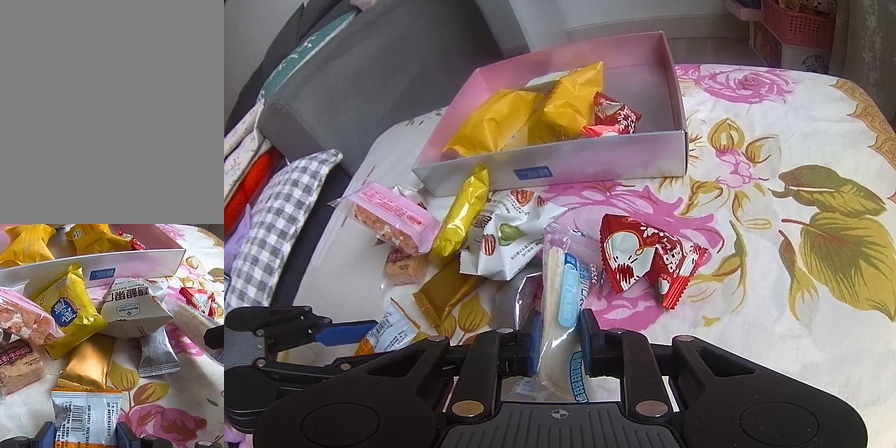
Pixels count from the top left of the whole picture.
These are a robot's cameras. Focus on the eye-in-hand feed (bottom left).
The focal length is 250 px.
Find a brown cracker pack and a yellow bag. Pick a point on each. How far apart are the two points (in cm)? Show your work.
Brown cracker pack: at (13, 365), depth ≈ 18.6 cm
Yellow bag: at (71, 310), depth ≈ 20.5 cm
Difference in the image plane ≈ 6.4 cm
Depth difference = 20.5 - 18.6 = 1.9 cm
Distance = sqrt(difference in the image plane^2 + depth difference^2) = sqrt(6.4^2 + 1.9^2) = 6.7 cm
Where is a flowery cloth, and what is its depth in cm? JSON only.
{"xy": [203, 410], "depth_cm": 20.5}
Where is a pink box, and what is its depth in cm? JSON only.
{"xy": [87, 272], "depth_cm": 25.3}
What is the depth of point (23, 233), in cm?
25.0
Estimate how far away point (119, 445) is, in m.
0.133
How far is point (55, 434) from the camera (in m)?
0.145
